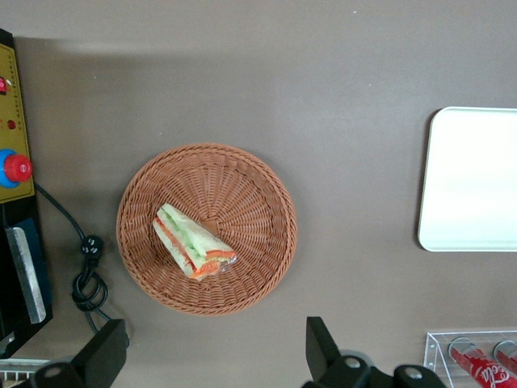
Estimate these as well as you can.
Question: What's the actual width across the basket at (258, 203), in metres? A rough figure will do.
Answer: 0.30 metres, roughly.

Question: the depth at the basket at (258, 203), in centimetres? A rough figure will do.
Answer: Approximately 56 centimetres.

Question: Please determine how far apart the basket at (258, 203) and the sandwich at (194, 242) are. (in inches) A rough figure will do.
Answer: Around 6 inches.

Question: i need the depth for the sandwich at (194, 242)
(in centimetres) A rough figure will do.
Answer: Roughly 47 centimetres from the viewpoint.

